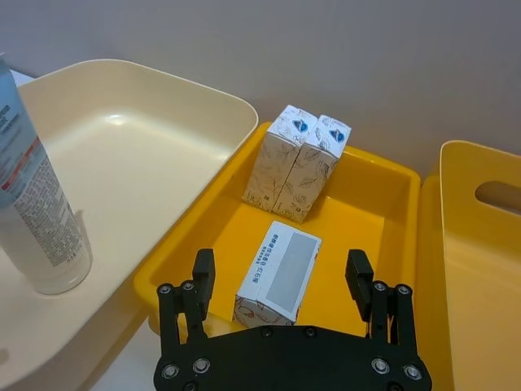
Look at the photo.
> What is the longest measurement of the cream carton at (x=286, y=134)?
Estimated 4.4 inches.
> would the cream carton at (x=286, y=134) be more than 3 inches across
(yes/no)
no
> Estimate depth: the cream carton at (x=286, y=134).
Depth: 11.4 inches.
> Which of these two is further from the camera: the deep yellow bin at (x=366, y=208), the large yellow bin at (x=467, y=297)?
the deep yellow bin
